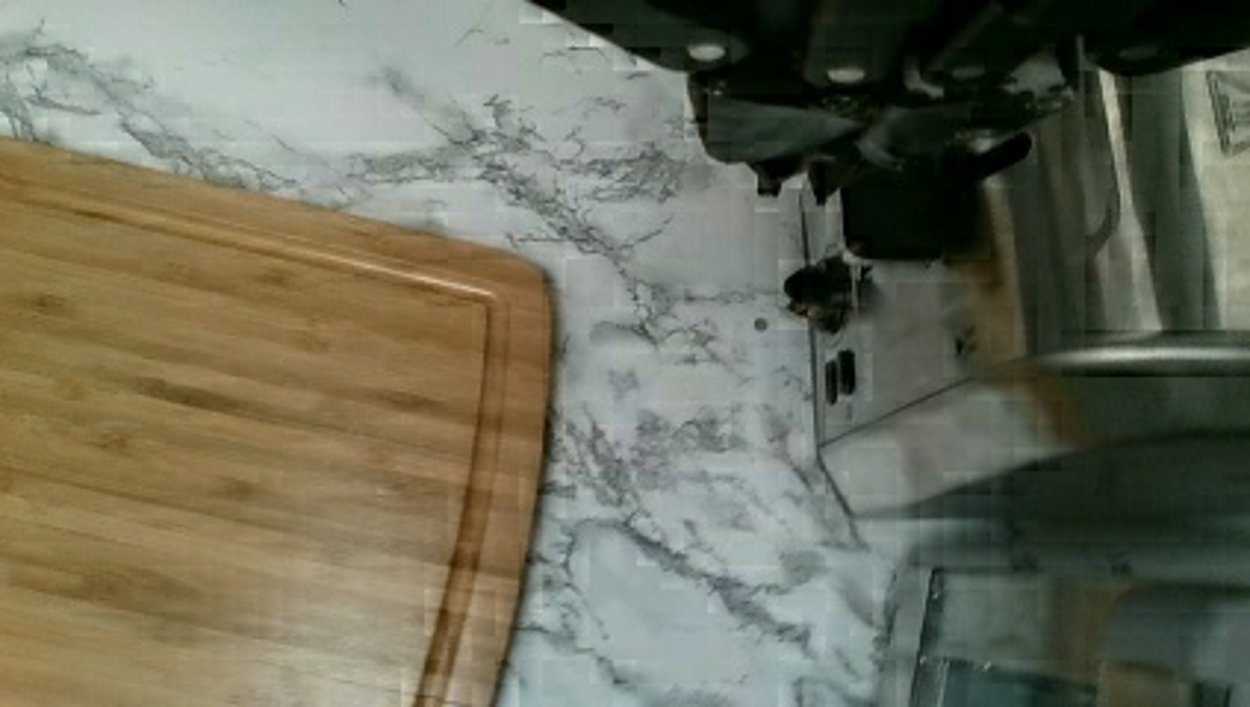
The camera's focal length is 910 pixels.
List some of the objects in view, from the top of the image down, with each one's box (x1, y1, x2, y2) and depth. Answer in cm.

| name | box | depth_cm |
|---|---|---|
| stainless steel stove | [814, 56, 1250, 516] | 21.6 |
| wooden cutting board | [0, 141, 551, 707] | 33.5 |

